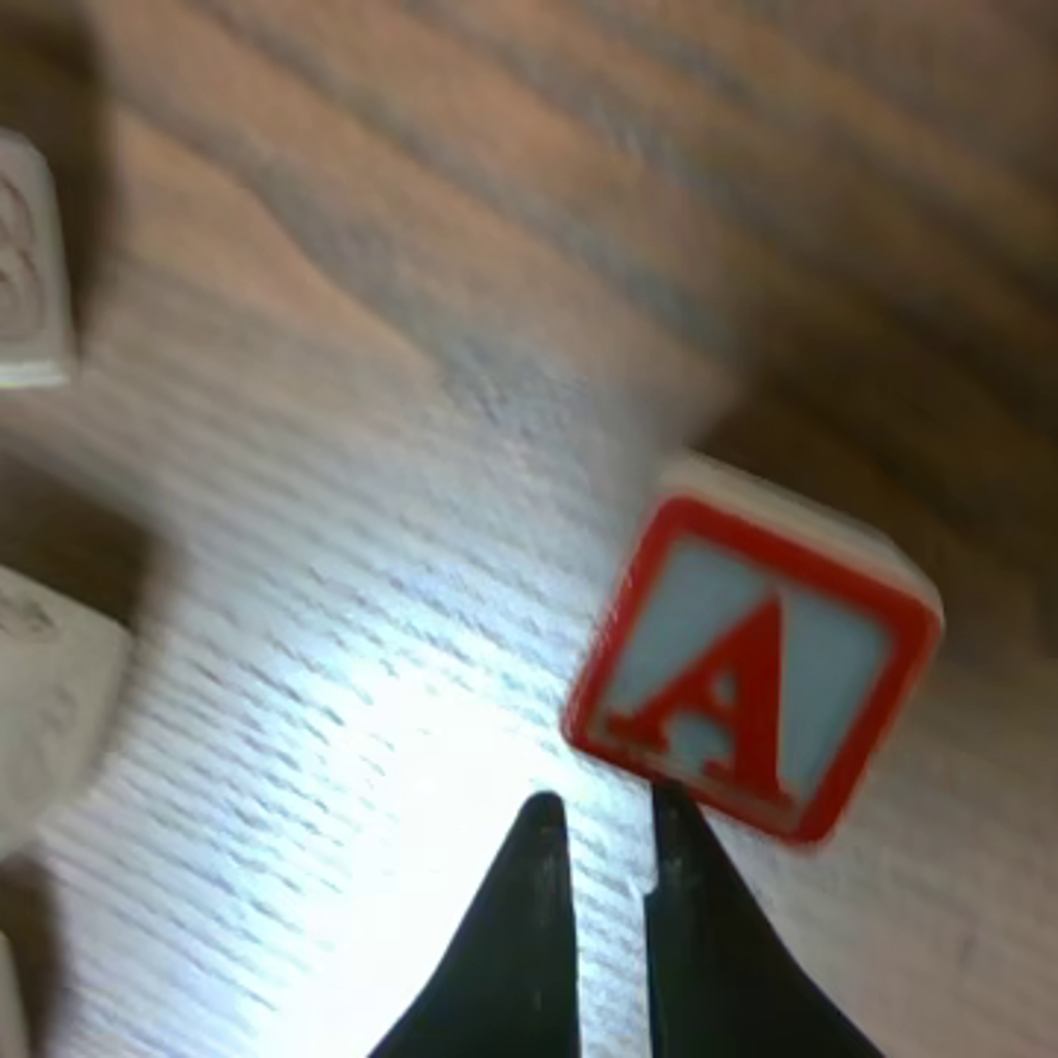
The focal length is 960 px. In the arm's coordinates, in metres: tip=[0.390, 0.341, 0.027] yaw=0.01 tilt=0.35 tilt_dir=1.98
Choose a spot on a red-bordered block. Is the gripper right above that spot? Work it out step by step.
Red-bordered block: at (742, 662)
Going straight down, the gripper lands at: (612, 761)
Error right in the image ≈ 0.015 m
Error up in the image ≈ 0.022 m
Image right, in the arm's axes = (cos(yaw), sin(yaw)) = (cos(0.01), sin(0.01)) = (1.000, 0.010)
Image up, in the arm's axes = (-sin(yaw), cos(yaw)) = (-0.010, 1.000)
Move = error right × image right + error up × image up = 0.015 × (1.000, 0.010) + 0.022 × (-0.010, 1.000) = (0.015, 0.022) m
Goal = tip + move = (0.390, 0.341) + (0.015, 0.022) = (0.405, 0.363) m
Length of the move = √(0.015² + 0.022²) = 0.027 m
Lined up (within 0.02 m)? 0.027 ≥ 0.02, so no
